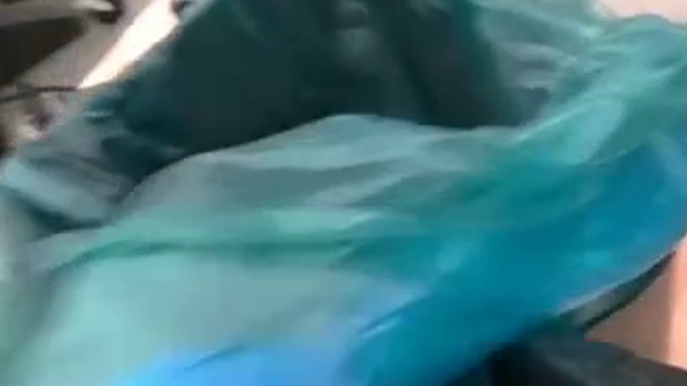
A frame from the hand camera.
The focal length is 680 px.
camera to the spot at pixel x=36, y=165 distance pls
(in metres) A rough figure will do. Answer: ~0.25 m
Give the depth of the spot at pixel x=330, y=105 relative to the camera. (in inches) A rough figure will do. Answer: ~11 in
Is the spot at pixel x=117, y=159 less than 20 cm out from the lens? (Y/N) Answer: N
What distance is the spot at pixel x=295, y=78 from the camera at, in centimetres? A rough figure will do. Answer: ~27 cm
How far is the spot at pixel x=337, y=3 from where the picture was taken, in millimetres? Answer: ~255 mm
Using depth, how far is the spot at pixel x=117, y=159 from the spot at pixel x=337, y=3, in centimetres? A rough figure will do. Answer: ~10 cm
